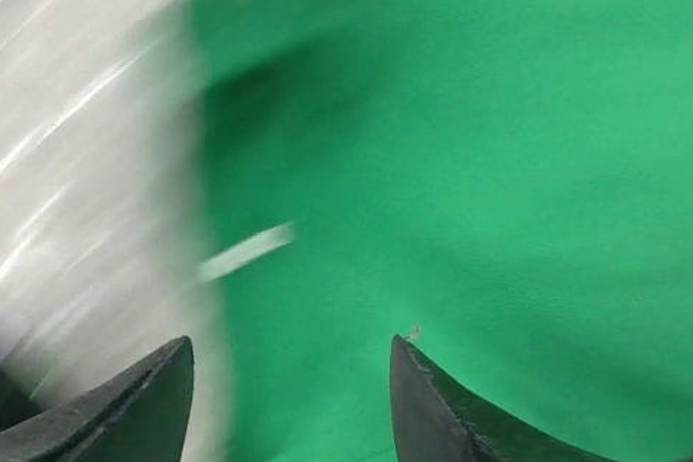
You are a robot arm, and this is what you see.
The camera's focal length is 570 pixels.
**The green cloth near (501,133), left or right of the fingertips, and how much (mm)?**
For the green cloth near (501,133): 90mm to the right.

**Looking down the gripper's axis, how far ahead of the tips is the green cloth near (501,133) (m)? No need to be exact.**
The green cloth near (501,133) is 0.13m ahead.

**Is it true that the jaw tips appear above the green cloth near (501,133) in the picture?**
No.

